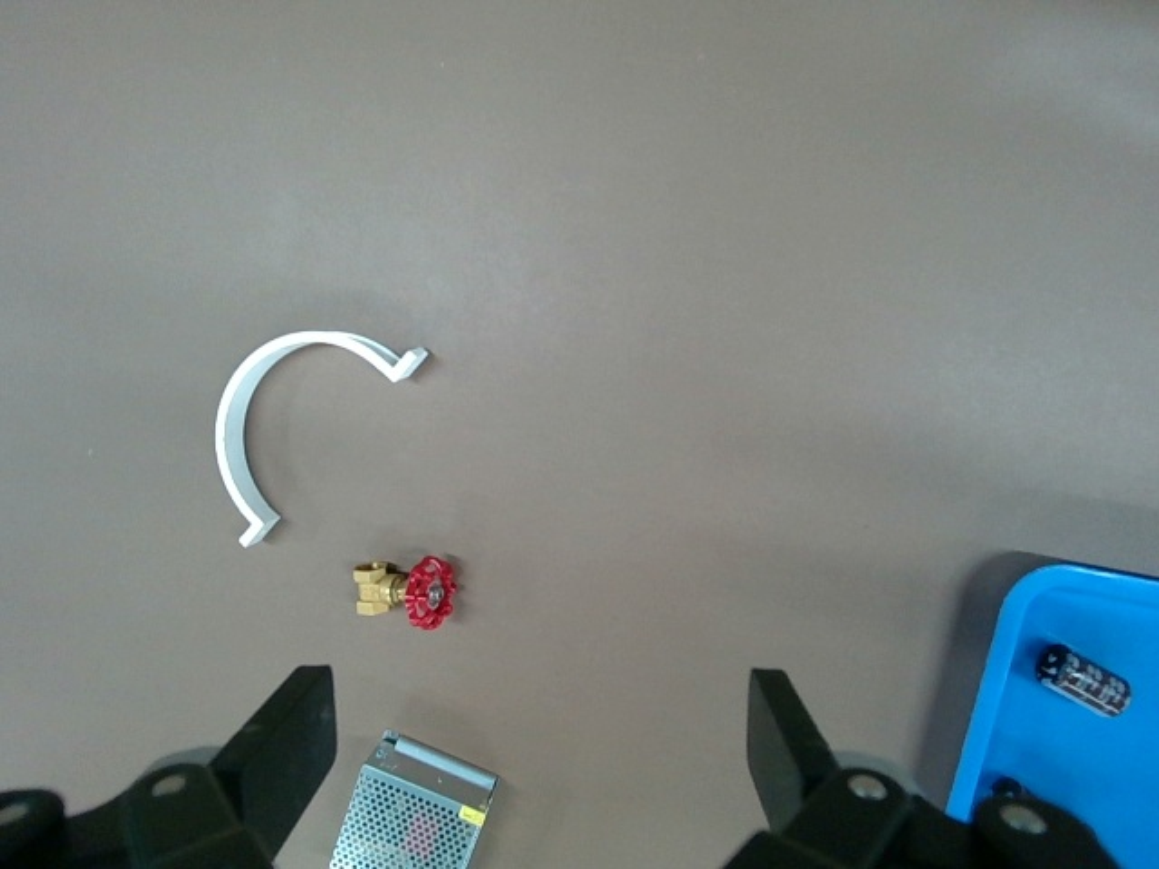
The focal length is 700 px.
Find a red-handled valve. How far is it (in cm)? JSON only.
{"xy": [413, 592], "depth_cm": 48.4}
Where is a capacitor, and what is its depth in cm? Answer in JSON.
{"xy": [1082, 681], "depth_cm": 45.0}
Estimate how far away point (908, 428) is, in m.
0.48
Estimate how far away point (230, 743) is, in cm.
11.7
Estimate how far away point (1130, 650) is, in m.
0.48
